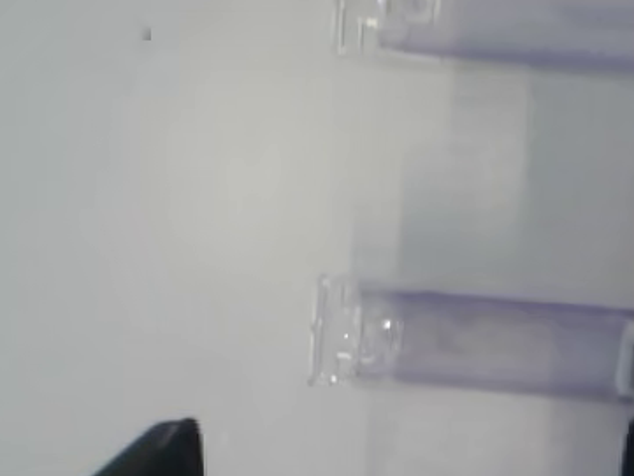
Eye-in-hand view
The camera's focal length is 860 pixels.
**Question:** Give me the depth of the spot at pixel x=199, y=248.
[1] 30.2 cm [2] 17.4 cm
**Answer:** 1

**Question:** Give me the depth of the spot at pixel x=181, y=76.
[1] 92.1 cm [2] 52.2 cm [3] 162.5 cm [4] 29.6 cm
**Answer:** 4

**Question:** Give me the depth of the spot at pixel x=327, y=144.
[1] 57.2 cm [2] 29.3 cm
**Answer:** 2

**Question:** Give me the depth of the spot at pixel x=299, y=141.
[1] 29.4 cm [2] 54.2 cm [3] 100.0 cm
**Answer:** 1

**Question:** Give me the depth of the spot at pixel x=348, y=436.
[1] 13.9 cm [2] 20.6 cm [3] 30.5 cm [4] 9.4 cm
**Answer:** 3

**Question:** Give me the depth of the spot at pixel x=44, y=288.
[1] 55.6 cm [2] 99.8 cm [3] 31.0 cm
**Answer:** 3

